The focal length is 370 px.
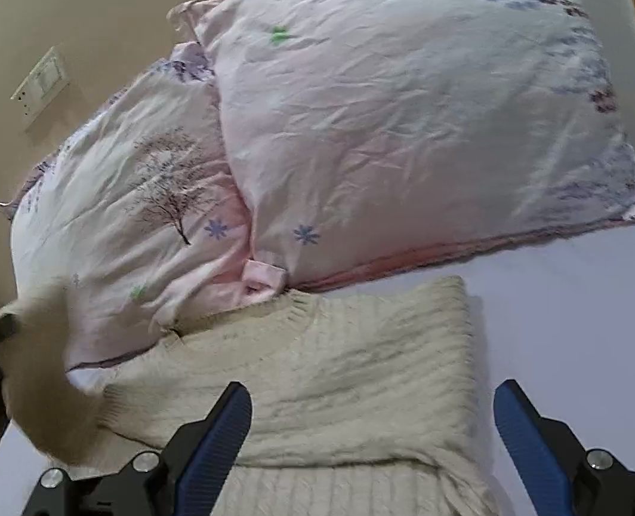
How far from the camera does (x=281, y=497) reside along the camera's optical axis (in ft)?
0.65

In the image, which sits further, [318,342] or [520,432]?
[318,342]

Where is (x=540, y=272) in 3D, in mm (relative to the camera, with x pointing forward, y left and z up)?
(280, -194, -9)

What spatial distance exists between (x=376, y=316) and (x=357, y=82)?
0.660 feet

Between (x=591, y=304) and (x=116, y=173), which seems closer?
(x=591, y=304)

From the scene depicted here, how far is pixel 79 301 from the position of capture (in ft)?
1.48

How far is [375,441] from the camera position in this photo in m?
0.20

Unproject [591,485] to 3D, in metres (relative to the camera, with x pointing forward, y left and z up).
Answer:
(0.051, -0.058, -0.048)

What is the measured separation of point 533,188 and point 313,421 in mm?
270

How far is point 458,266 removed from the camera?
33.5cm

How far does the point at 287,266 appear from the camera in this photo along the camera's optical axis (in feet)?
1.28

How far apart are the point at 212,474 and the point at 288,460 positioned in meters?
0.16

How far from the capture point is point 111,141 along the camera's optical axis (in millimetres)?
409

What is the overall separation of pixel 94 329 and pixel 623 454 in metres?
0.60

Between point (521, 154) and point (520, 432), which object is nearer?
point (520, 432)

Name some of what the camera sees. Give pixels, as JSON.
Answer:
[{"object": "cream cable-knit sweater", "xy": [352, 381]}, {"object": "lifted sleeve", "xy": [48, 381]}]

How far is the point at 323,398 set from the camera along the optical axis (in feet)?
0.83

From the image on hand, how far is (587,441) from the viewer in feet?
0.48
